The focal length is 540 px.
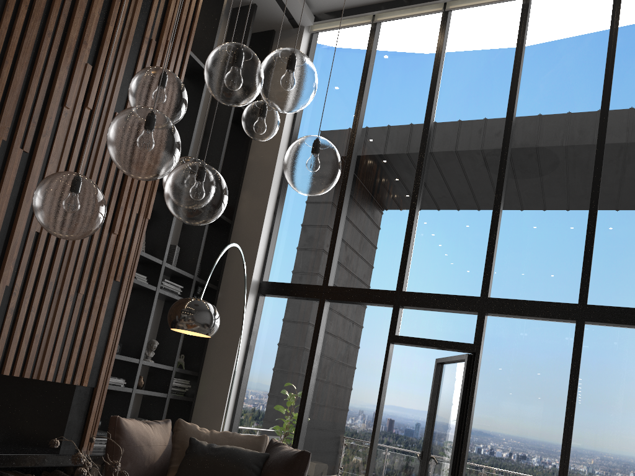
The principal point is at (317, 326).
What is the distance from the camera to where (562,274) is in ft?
16.6

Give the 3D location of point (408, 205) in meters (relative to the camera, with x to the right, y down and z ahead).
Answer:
(0.99, -1.31, 5.89)

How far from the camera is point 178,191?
1.97 meters

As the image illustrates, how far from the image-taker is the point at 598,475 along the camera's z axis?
4595 millimetres

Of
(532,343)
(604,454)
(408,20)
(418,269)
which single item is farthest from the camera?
(408,20)

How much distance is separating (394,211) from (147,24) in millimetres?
2974

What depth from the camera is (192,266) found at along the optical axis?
6014 mm

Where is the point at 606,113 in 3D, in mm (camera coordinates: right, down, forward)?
(2714, -2005, 5102)

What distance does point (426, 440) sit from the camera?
588 cm

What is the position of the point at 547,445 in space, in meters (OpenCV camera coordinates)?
(2.04, 1.05, 4.81)

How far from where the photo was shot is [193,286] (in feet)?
19.6

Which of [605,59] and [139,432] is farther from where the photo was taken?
[605,59]

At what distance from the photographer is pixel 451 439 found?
5335 millimetres

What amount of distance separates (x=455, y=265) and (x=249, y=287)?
2298 millimetres

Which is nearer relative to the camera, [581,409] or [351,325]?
[581,409]

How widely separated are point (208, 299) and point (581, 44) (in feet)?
15.6

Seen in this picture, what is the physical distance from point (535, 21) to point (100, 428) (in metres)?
6.15

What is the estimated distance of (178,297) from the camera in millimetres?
5782

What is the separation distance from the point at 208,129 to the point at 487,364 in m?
4.12

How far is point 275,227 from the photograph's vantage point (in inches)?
256

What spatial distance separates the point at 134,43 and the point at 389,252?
3.12m

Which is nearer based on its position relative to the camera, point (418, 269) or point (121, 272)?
point (121, 272)

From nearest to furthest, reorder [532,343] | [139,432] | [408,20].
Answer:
[139,432] → [532,343] → [408,20]
